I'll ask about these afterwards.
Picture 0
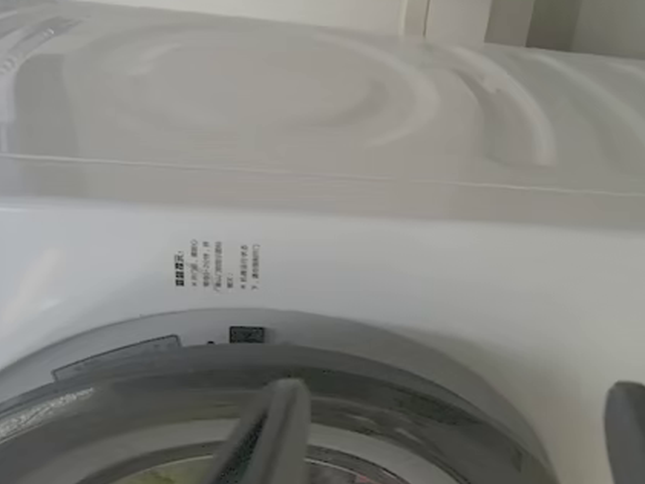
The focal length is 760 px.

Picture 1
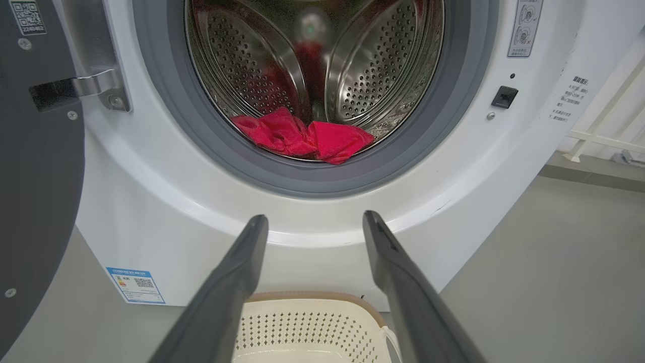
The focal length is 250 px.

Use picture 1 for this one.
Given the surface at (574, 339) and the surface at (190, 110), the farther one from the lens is the surface at (574, 339).
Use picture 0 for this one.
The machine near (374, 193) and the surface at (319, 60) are 22 centimetres apart.
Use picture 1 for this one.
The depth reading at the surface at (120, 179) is 25 centimetres.
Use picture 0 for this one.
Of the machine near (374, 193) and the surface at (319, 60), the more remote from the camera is the surface at (319, 60).
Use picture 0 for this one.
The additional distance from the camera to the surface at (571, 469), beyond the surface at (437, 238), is 9 centimetres.
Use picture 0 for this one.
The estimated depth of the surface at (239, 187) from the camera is 41 centimetres.
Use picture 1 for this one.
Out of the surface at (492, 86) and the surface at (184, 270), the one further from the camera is the surface at (184, 270).
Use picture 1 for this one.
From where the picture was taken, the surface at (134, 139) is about 25 centimetres away.
